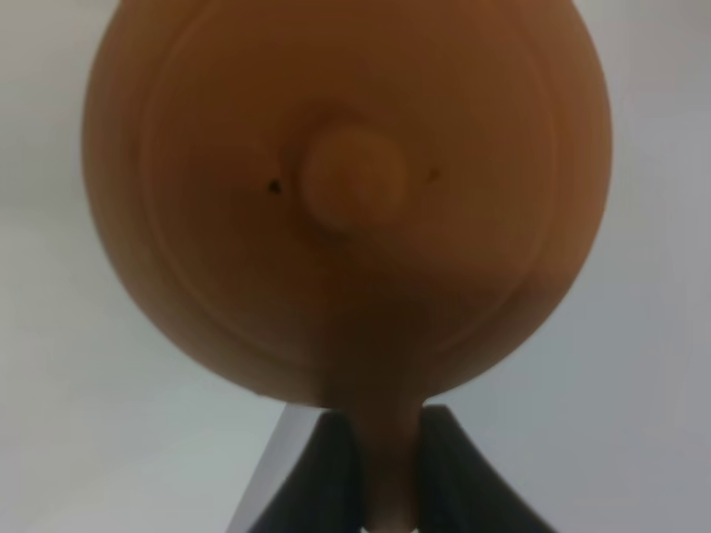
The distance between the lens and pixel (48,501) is 29.5 cm.
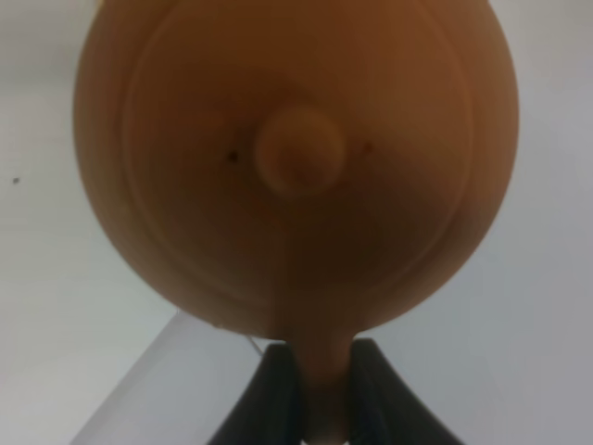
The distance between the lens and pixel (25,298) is 28.7 cm.
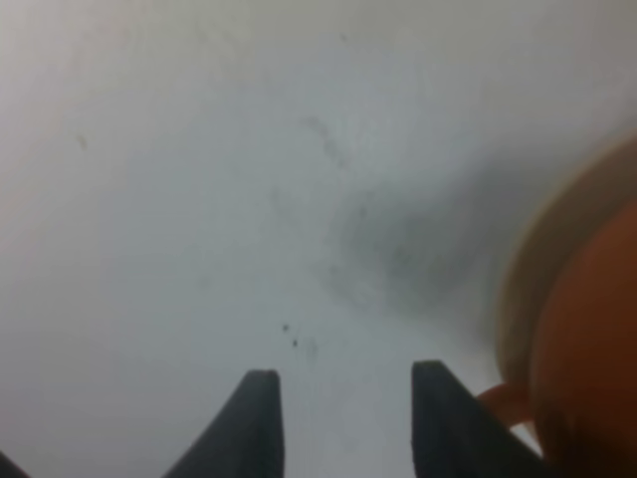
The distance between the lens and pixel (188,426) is 20.0 cm.
